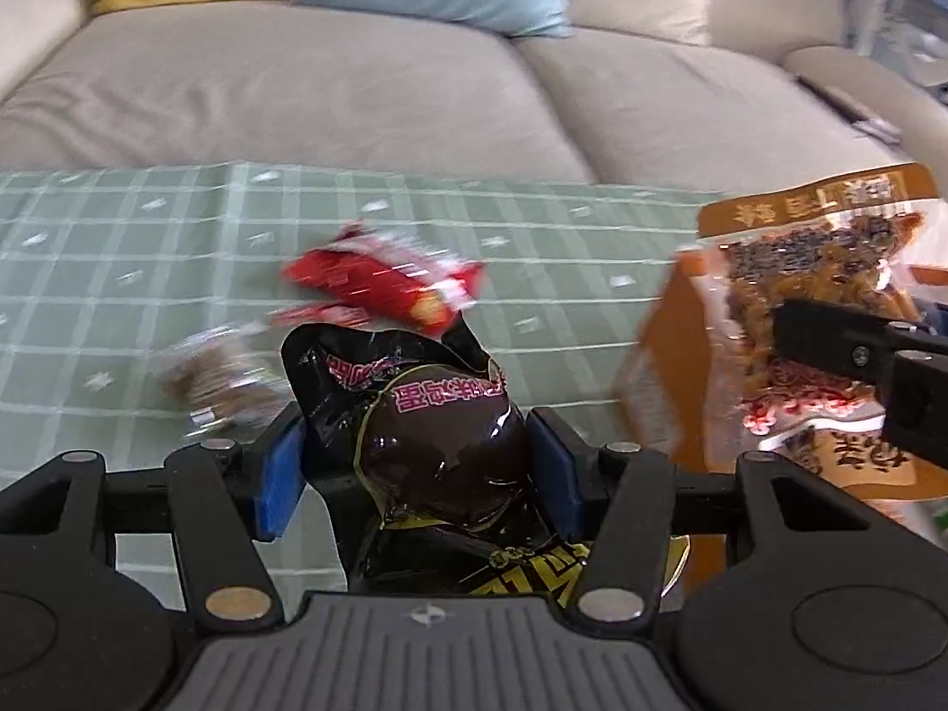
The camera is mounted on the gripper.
Query: Of the red snack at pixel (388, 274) and the dark snack packet at pixel (416, 439), is the red snack the one that isn't nearer the camera?
Result: yes
Query: Which side of the photo, bottom or top, should a crop start from so that the red snack disappears before the dark snack packet at pixel (416, 439)?
Result: top
Query: Suppose the red snack and the dark snack packet at pixel (416, 439) traded spots. Would the red snack then be nearer the camera than the dark snack packet at pixel (416, 439)?
Result: yes
